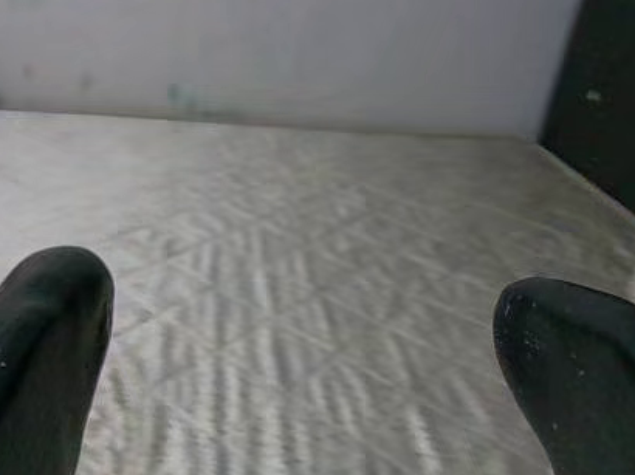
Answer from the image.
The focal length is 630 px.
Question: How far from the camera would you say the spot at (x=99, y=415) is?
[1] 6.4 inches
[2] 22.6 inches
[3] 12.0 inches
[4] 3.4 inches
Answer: 2

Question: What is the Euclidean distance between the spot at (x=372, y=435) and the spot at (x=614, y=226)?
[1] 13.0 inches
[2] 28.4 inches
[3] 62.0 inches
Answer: 2

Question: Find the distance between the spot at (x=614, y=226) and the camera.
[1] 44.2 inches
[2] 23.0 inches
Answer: 1

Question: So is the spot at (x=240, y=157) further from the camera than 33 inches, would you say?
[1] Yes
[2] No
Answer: 1

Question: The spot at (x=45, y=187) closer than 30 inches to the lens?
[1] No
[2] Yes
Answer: 1

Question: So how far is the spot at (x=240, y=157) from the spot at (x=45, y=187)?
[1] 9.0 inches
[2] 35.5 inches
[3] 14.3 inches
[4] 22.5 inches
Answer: 3

